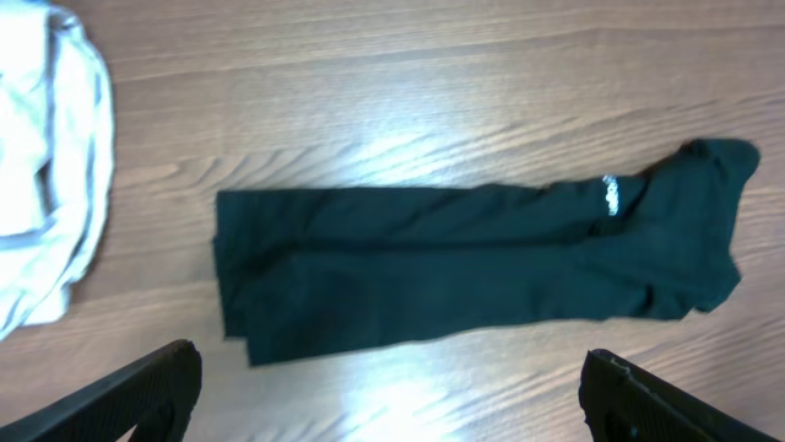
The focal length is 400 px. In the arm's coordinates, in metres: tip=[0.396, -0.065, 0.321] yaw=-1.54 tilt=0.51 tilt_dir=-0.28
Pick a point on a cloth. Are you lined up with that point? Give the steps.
Cloth: pixel (55, 97)
Going straight down, the gripper lands at: (340, 264)
Gap right in the picture ≈ -0.253 m
Gap up in the picture ≈ 0.149 m
Picture right, in the arm's axes = (cos(yaw), sin(yaw)) = (cos(-1.54), sin(-1.54)) = (0.031, -1.000)
Picture up, in the arm's axes = (-sin(yaw), cos(yaw)) = (1.000, 0.031)
Move = gap right × picture right + gap up × picture up = -0.253 × (0.031, -1.000) + 0.149 × (1.000, 0.031) = (0.141, 0.258) m
New position = tip + move = (0.396, -0.065) + (0.141, 0.258) = (0.537, 0.193) m
Distance to move = √(0.141² + 0.258²) = 0.294 m
Lined up (within 0.02 m)? 0.294 ≥ 0.02, so no
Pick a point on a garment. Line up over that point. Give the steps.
Garment: pixel (358, 268)
Going straight down, the gripper lands at: (340, 264)
Gap right in the picture ≈ 0.017 m
Gap up in the picture ≈ -0.004 m
Picture right, in the arm's axes = (cos(yaw), sin(yaw)) = (cos(-1.54), sin(-1.54)) = (0.031, -1.000)
Picture up, in the arm's axes = (-sin(yaw), cos(yaw)) = (1.000, 0.031)
Move = gap right × picture right + gap up × picture up = 0.017 × (0.031, -1.000) + (-0.004) × (1.000, 0.031) = (-0.003, -0.017) m
New position = tip + move = (0.396, -0.065) + (-0.003, -0.017) = (0.393, -0.082) m
Distance to move = √((-0.003)² + (-0.017)²) = 0.017 m
Lined up before the move (within 0.02 m)? 0.017 < 0.02, so yes
